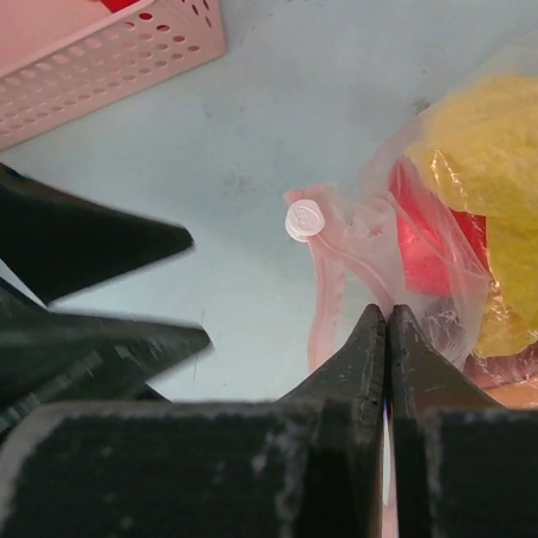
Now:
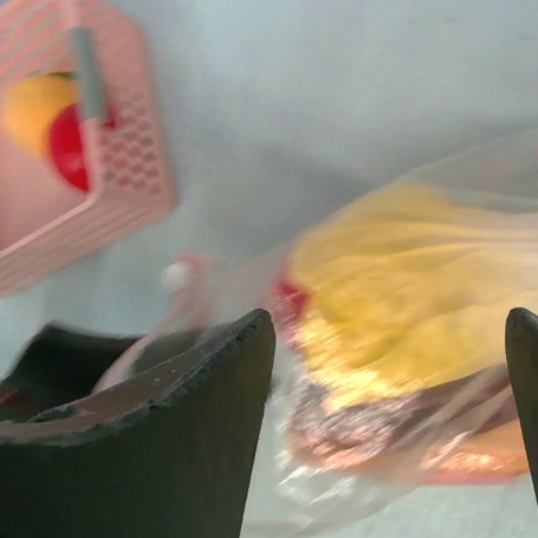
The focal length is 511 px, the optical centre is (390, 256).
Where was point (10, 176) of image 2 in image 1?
[8, 18]
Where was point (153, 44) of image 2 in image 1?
out of view
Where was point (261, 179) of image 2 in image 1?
[336, 21]
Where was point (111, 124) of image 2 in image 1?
out of view
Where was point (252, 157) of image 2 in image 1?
out of view
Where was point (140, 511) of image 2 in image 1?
on the gripper
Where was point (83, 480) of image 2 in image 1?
on the gripper
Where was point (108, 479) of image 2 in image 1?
on the gripper
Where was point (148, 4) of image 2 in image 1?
out of view
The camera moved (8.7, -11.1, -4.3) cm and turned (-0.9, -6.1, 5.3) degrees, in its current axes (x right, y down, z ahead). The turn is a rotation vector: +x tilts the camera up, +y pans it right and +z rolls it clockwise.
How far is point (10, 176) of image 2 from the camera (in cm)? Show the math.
Match in image 1: (8, 18)
Lens distortion: too large to triangulate
Estimated depth ≈ 54.2 cm
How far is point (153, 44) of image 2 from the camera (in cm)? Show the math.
Match in image 1: out of view, so can't triangulate
Estimated depth ≈ 46.8 cm
